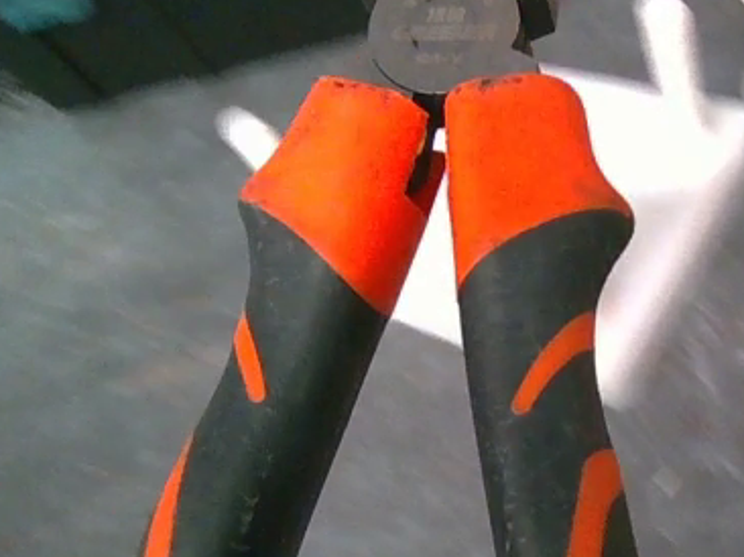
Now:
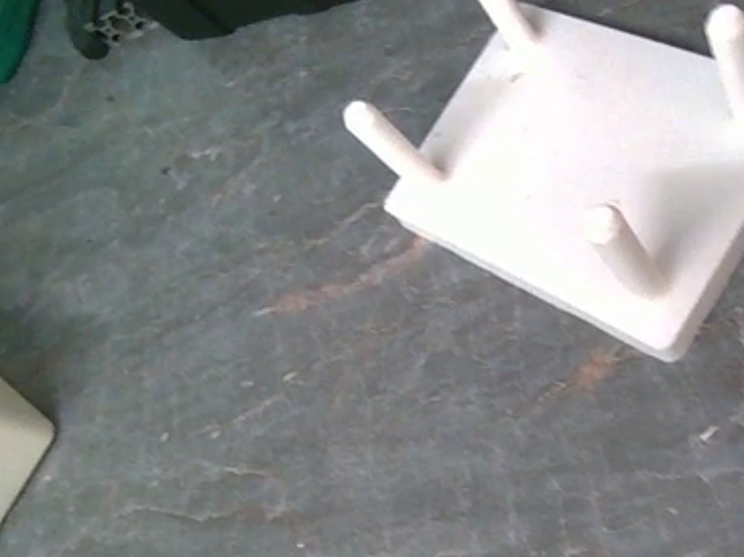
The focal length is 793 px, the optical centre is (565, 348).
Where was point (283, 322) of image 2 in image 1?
[148, 397]
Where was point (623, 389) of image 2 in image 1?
hidden
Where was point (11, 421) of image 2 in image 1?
out of view
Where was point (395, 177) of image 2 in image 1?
hidden
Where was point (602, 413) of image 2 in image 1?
hidden
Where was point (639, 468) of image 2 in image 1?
hidden
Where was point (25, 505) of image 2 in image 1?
out of view
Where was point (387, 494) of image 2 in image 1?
out of view
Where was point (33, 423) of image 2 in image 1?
out of view
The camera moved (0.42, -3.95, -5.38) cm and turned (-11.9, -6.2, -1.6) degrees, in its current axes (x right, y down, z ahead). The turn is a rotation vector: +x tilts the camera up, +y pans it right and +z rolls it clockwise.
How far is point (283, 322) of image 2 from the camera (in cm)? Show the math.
In image 1: (148, 397)
Lens distortion: small
Corrected for the turn = (148, 397) rotated by (11.9, 6.2, 1.6) degrees = (250, 223)
Parallax in y = 223 - 322 = -99 px
Pixels from centre = 223 - 348 = -125 px
Depth = (focal length * move down - pixels from centre * move ahead) / parallax = (793 * (-3.95) - (-125) * (-5.38)) / (-99) = (-3132.35 - 672.5) / (-99) = -3804.85 / (-99) = 38.4 cm
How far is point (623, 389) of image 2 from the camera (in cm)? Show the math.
In image 1: hidden, so can't triangulate
Estimated depth: about 31.1 cm
